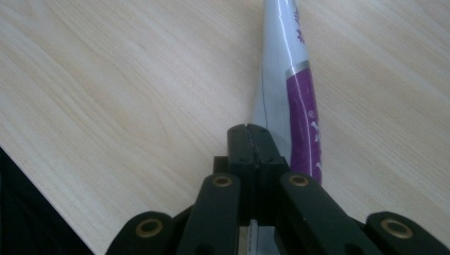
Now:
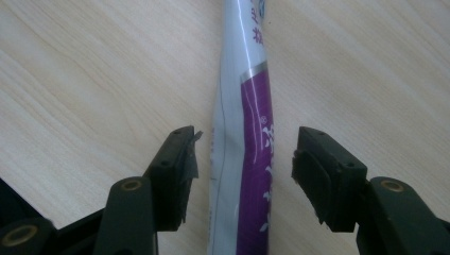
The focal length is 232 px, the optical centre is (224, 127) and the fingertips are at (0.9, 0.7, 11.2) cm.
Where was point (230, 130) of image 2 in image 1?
[274, 127]
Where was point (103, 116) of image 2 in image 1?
[137, 116]
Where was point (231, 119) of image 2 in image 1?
[275, 116]
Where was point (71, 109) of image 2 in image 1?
[106, 109]
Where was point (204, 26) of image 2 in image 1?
[239, 36]
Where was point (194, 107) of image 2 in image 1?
[229, 110]
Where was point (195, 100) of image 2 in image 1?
[230, 103]
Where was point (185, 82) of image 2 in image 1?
[220, 86]
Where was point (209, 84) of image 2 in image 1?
[244, 89]
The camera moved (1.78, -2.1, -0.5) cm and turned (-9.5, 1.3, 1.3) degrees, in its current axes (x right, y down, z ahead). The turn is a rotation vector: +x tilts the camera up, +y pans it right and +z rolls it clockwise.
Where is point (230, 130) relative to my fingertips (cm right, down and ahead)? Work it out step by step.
Match in image 1: (274, 127)
Lens distortion: small
Corrected for the turn = (274, 127) rotated by (9.5, -1.3, -1.3) degrees = (269, 87)
Shift in y = 87 - 130 = -43 px
Pixels from centre = 87 - 127 = -40 px
Depth = (focal length * move down - pixels from centre * move ahead) / shift = (232 * (-2.1) - (-40) * (-0.5)) / (-43) = (-487.2 - 20) / (-43) = -507.2 / (-43) = 11.8 cm
Right of the camera = (x - centre x) * depth / focal length = (230 - 224) * 11.8 / 232 = 0.3 cm
Down from the camera = (y - centre y) * depth / focal length = (130 - 127) * 11.8 / 232 = 0.2 cm
From the fingertips = (right, down, depth) - fingertips = (0.3, 0.2, 11.8) - (0.9, 0.7, 11.2) = (-0.6, -0.5, 0.6) cm
Between the fingers? maybe
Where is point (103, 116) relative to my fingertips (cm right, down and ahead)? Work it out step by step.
Match in image 1: (137, 116)
Lens distortion: small
Corrected for the turn = (137, 116) rotated by (9.5, -1.3, -1.3) degrees = (128, 79)
Shift in y = 79 - 116 = -37 px
Pixels from centre = 79 - 127 = -48 px
Depth = (focal length * move down - pixels from centre * move ahead) / shift = (232 * (-2.1) - (-48) * (-0.5)) / (-37) = (-487.2 - 24) / (-37) = -511.2 / (-37) = 13.8 cm
Right of the camera = (x - centre x) * depth / focal length = (103 - 224) * 13.8 / 232 = -7.2 cm
Down from the camera = (y - centre y) * depth / focal length = (116 - 127) * 13.8 / 232 = -0.7 cm
From the fingertips = (right, down, depth) - fingertips = (-7.2, -0.7, 13.8) - (0.9, 0.7, 11.2) = (-8.1, -1.4, 2.6) cm
Between the fingers? no
